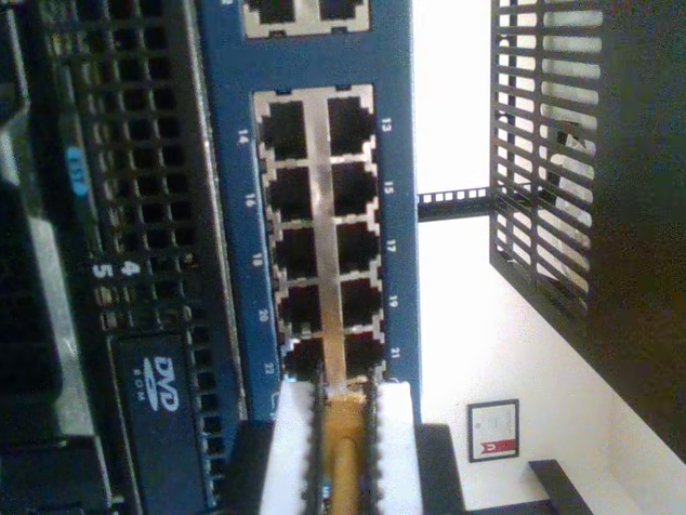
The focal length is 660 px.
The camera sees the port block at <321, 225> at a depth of 15.0 centimetres.
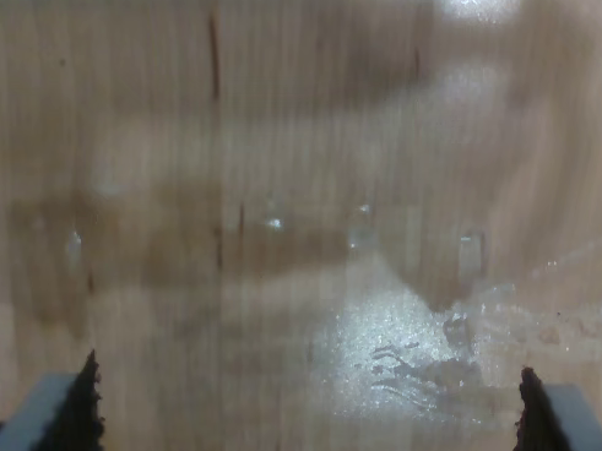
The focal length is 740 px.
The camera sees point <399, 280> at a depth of 16.5 centimetres.
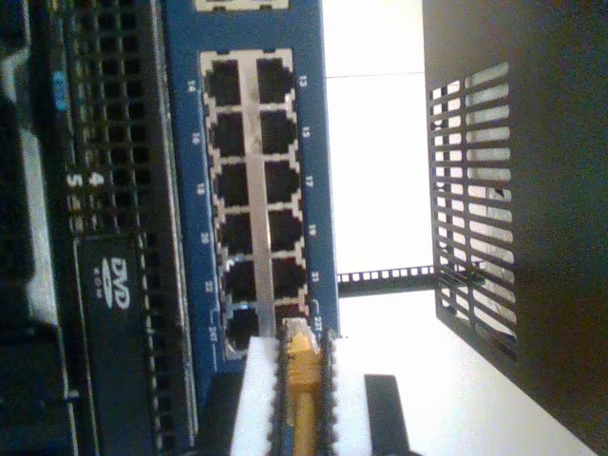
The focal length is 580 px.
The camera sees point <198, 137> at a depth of 16.3 centimetres.
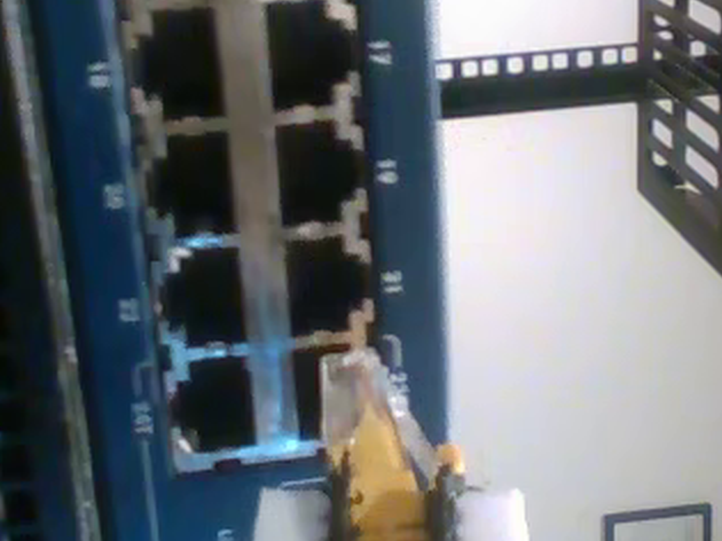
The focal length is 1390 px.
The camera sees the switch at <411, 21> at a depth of 15.6 centimetres.
